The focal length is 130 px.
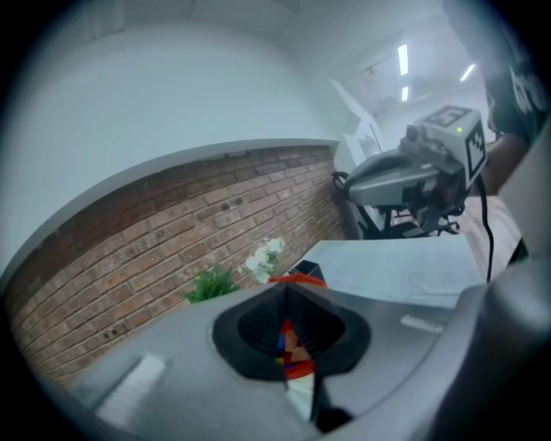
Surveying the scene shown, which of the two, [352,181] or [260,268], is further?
[260,268]

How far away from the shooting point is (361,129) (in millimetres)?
1564

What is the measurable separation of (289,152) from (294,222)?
470 millimetres

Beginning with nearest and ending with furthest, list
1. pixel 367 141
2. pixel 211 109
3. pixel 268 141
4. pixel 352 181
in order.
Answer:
pixel 352 181 → pixel 211 109 → pixel 268 141 → pixel 367 141

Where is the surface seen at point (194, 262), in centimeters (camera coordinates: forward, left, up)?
(43.7, 33.9, -17.5)

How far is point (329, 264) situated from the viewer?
57.6 centimetres

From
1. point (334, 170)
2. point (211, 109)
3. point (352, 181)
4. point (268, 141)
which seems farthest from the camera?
point (334, 170)

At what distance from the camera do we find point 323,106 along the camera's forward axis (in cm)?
95.0

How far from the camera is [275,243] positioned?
1.452ft

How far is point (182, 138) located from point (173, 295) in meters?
0.576

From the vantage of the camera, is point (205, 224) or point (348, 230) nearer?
point (205, 224)

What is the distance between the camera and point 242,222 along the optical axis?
1.903 ft

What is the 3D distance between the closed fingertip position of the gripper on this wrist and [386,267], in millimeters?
488

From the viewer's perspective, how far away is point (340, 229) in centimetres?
106.5

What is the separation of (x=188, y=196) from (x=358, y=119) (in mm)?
1567

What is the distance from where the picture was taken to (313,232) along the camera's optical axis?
33.64 inches

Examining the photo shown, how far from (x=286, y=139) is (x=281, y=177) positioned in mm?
221

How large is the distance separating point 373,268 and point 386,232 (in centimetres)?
85.9

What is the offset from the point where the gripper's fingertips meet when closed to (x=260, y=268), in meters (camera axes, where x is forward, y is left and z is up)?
(0.310, 0.077, -0.119)

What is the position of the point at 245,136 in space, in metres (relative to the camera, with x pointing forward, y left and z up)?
(0.487, 0.149, 0.345)

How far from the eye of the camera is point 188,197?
0.456 m

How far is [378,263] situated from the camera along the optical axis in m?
0.426

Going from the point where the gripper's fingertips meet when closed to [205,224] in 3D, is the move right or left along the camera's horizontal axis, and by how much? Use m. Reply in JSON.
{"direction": "left", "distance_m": 0.316}

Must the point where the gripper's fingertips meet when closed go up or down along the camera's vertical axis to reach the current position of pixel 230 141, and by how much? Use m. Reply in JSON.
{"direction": "up", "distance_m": 0.352}

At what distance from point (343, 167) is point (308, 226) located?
73.5cm

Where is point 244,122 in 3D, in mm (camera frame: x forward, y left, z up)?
(489, 160, 422)

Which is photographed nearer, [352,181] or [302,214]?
[352,181]
